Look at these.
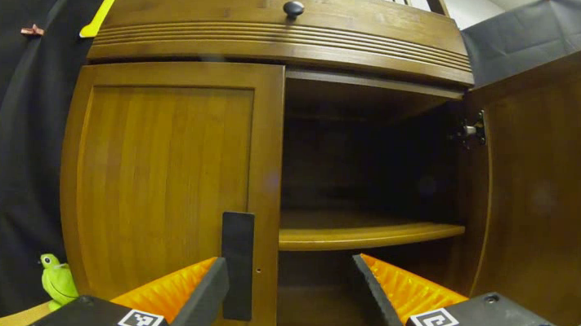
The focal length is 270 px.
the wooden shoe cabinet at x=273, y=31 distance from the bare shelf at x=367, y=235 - 315 millimetres
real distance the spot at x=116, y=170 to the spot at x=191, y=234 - 123 millimetres
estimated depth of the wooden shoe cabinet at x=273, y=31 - 288 millimetres
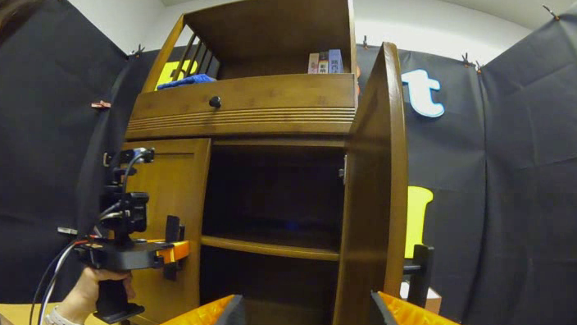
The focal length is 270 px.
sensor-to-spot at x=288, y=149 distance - 533 millimetres
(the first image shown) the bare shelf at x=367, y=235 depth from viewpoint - 308 millimetres
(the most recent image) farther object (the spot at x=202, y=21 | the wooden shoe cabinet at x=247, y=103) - the spot at x=202, y=21
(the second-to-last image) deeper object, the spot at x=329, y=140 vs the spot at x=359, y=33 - the spot at x=329, y=140
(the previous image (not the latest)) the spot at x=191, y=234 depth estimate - 268 millimetres
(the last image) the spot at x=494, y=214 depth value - 798 millimetres
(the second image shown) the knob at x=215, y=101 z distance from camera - 532 millimetres
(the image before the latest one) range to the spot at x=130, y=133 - 265 millimetres
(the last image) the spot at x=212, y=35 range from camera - 935 millimetres
